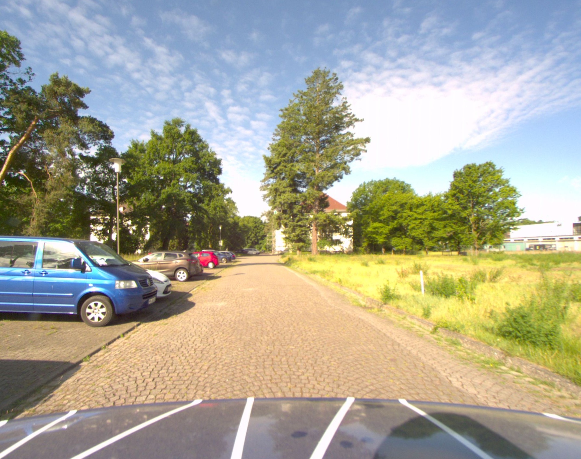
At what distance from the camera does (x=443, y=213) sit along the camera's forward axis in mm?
42173

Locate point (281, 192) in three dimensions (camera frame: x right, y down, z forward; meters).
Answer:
(-1.72, -5.83, 47.80)

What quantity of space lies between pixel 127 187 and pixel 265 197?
22653mm

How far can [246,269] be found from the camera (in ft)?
77.8

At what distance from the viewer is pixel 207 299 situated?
32.9 ft

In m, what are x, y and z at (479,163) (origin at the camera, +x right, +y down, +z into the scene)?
(21.74, -7.55, 38.78)

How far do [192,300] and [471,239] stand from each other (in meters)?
36.6

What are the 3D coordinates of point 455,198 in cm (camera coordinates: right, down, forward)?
(1899, -352, 3826)

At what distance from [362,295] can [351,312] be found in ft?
6.43

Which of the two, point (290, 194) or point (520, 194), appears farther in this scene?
point (290, 194)

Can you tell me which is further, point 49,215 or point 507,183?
point 507,183

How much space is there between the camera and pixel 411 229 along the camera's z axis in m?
48.0

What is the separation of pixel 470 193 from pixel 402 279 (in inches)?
1094

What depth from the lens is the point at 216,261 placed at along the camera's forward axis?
2480 centimetres

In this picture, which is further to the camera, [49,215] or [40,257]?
[49,215]

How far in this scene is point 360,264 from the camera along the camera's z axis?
27465mm

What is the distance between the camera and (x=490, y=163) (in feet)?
128

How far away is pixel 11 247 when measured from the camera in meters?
5.63

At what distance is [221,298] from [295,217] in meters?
38.9

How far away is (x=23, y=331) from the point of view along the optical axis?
5627mm

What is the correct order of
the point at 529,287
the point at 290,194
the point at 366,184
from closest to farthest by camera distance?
the point at 529,287 → the point at 290,194 → the point at 366,184

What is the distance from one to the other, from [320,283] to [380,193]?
56.7 meters

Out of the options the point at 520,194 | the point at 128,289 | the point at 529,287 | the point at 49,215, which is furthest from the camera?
the point at 520,194
